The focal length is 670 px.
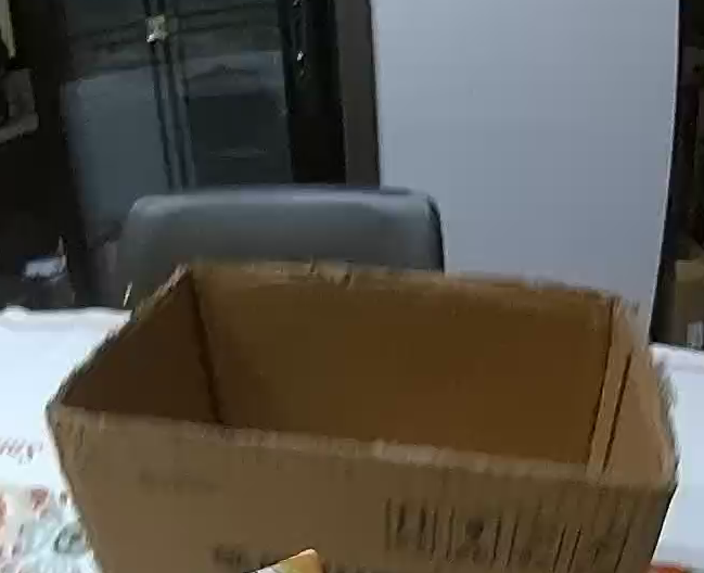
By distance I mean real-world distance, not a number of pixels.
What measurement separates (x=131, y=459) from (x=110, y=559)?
6.9 cm

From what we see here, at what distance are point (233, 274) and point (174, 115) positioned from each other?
129.8 cm

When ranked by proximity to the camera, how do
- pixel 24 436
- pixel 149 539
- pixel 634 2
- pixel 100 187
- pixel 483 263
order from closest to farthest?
pixel 149 539 < pixel 24 436 < pixel 634 2 < pixel 483 263 < pixel 100 187

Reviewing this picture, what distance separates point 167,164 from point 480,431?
1.394m

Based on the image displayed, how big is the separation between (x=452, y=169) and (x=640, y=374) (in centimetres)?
112.5

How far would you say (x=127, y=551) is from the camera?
256 mm

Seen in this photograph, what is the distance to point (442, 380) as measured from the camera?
35.0cm

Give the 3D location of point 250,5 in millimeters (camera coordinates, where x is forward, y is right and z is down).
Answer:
(1394, -209, -638)

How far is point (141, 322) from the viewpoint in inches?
12.25

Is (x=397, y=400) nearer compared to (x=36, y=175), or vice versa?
(x=397, y=400)

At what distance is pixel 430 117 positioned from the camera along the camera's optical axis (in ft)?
4.319

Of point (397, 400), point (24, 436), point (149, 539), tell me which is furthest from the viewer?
point (24, 436)

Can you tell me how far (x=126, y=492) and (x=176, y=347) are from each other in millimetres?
117

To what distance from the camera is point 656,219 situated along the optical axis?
129.0 cm

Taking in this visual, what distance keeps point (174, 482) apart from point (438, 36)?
3.907ft

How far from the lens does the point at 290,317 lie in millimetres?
357

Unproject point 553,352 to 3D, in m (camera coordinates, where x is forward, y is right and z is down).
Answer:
(0.328, 0.102, 0.030)

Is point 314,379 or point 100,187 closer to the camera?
point 314,379

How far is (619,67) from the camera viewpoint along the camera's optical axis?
119.5 cm

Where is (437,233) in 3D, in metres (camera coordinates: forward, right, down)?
(0.683, 0.087, -0.056)

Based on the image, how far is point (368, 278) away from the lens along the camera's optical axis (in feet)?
1.113

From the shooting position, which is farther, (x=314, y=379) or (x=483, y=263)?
(x=483, y=263)

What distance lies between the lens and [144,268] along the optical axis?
0.739 meters
